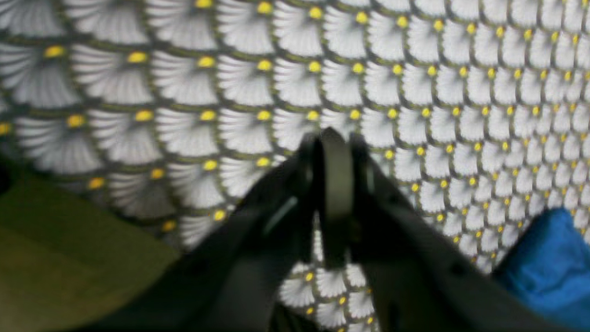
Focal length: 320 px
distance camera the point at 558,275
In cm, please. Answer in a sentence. From where the picture was taken, the point at 558,275 is about 28.2 cm away.
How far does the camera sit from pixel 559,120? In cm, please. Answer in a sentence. Pixel 559,120 lies at roughly 25.5 cm from the camera.
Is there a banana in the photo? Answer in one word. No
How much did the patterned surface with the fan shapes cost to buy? The photo can't tell that.
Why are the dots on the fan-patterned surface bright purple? The dots aren't purple; they are yellow.
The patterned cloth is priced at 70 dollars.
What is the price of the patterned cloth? 70 dollars
